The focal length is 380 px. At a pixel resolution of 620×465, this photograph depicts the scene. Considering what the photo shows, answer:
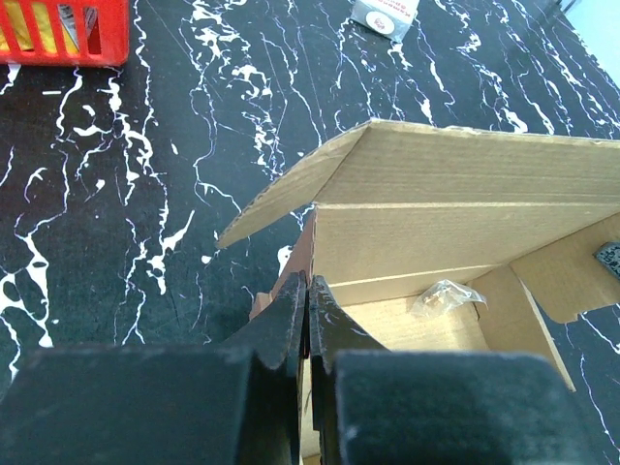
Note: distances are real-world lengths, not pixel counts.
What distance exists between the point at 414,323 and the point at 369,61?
29.0 centimetres

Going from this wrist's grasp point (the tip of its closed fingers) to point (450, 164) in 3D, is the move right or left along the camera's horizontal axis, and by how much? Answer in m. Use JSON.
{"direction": "right", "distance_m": 0.048}

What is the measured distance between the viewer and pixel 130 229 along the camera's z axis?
0.251 meters

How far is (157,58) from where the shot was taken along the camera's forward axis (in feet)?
1.074

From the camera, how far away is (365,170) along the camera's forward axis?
0.119 m

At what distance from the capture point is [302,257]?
0.147m

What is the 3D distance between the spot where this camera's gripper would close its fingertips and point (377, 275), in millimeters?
85

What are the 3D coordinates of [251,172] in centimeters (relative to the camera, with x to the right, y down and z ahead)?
(-4.8, -5.0, 30.0)

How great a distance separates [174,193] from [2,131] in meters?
0.121

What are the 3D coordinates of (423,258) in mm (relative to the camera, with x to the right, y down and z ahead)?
(63, 13, 213)

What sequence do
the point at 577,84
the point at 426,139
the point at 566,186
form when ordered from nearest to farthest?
1. the point at 426,139
2. the point at 566,186
3. the point at 577,84

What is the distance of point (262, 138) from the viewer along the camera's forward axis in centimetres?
32.0

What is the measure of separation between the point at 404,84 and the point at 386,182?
332mm

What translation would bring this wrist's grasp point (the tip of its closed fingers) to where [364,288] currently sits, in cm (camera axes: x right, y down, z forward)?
(3.6, 1.4, 9.2)

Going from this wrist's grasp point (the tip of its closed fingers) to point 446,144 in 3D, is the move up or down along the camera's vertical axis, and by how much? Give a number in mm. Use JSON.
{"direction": "up", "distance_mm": 47}

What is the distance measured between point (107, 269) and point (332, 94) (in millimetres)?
259

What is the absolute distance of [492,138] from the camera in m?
0.116

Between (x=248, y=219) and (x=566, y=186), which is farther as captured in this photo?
(x=566, y=186)

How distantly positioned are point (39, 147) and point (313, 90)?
233mm

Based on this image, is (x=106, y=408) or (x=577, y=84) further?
(x=577, y=84)

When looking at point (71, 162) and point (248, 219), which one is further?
point (71, 162)

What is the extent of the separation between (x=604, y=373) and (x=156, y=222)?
1.228ft

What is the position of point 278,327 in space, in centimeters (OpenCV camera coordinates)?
(-0.8, 2.2, 9.2)

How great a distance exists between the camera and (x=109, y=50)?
0.282m

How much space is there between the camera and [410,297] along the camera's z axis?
0.291m

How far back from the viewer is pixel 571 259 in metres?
0.218

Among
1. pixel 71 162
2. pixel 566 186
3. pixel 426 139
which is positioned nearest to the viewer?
pixel 426 139
